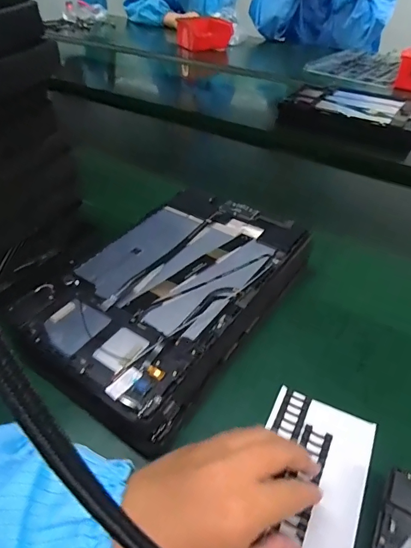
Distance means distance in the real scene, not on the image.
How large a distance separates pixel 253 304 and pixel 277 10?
1.14m

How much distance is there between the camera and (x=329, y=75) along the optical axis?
958 mm

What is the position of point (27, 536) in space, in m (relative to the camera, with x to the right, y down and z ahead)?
(-0.077, 0.114, 0.172)

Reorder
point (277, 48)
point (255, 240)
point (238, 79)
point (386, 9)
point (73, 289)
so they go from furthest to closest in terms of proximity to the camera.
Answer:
point (238, 79)
point (277, 48)
point (386, 9)
point (255, 240)
point (73, 289)

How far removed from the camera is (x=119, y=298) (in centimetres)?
31.9

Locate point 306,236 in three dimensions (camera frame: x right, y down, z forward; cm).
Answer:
(9.8, -3.6, 38.9)

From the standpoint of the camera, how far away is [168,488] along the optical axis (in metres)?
0.19

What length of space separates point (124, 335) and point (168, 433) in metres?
0.07

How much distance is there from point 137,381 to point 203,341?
0.06m

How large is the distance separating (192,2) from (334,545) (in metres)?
1.47

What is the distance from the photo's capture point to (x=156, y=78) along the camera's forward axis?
1.62 meters

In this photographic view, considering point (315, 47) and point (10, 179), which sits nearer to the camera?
point (10, 179)

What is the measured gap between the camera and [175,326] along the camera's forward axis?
0.983ft

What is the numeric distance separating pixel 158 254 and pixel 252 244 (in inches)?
3.52

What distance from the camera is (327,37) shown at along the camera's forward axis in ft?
3.92

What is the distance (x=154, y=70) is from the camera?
5.221 feet

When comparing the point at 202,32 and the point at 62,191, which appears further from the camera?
the point at 202,32

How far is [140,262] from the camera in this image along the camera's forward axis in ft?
1.17

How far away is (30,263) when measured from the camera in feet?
1.24

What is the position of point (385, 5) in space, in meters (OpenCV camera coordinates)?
(0.489, -0.730, 1.093)

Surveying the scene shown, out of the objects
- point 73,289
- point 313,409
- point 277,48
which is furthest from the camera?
point 277,48

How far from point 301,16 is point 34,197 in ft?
4.04
